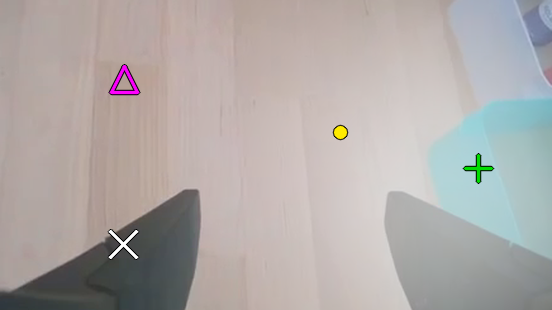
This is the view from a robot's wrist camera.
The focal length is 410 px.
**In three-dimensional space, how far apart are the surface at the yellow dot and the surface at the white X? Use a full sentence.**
Taking depth into account, the surface at the yellow dot and the surface at the white X are 24.5 centimeters apart.

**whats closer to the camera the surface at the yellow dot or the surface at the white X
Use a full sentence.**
Between the surface at the yellow dot and the surface at the white X, the one more in the foreground is the surface at the white X.

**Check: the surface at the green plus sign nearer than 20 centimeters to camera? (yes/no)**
no

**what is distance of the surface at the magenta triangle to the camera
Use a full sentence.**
The surface at the magenta triangle has a depth from the camera of 26.7 centimeters.

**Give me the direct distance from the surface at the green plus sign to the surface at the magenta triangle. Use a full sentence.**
The 3D distance between the surface at the green plus sign and the surface at the magenta triangle comes to 23.6 centimeters.

